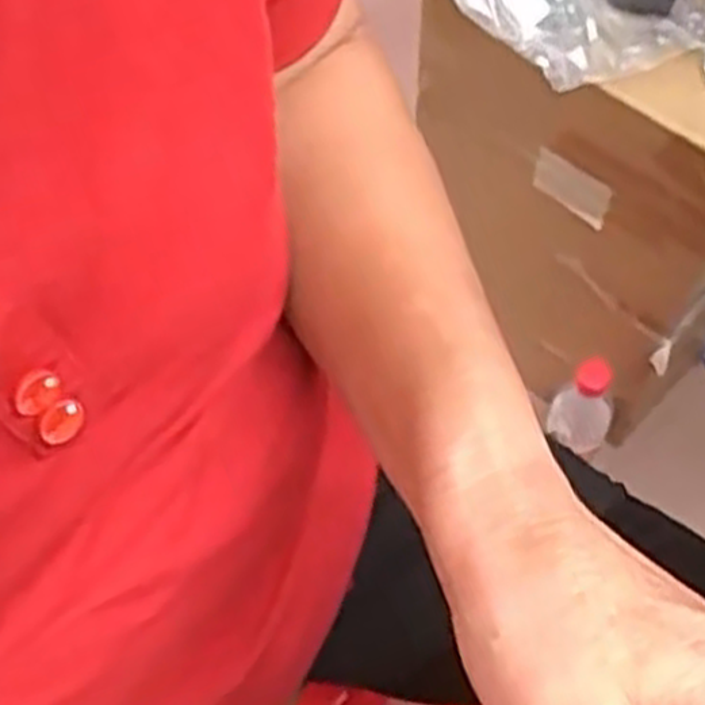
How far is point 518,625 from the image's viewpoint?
0.728ft

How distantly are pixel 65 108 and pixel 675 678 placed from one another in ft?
0.60

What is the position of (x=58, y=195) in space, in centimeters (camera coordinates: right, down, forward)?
(-6.6, -3.5, 26.1)

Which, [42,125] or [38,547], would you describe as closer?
[42,125]

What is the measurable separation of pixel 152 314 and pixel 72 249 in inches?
1.40

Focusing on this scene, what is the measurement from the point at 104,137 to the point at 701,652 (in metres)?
0.18

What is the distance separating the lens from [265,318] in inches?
13.57

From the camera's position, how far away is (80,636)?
0.32 m

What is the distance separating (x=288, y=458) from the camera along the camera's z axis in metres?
0.38

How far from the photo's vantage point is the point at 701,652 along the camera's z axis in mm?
213

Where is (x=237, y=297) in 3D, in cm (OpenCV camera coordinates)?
(-3.3, -1.5, 32.5)

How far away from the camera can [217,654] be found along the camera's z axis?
0.37 meters

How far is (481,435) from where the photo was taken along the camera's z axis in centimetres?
25.8

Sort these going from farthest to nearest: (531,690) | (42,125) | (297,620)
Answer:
1. (297,620)
2. (42,125)
3. (531,690)

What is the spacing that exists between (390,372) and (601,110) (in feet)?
1.83

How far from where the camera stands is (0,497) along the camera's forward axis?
28.6 centimetres

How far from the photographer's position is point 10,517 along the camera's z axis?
11.47 inches

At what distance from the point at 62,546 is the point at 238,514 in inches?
2.69

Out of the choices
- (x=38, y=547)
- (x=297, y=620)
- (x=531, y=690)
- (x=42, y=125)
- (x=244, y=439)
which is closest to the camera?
(x=531, y=690)

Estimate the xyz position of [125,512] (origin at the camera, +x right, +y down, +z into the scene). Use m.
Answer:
(-0.067, 0.048, 0.323)

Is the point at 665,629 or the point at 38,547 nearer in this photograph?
the point at 665,629

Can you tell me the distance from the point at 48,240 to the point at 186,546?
0.12 meters

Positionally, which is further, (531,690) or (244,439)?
(244,439)
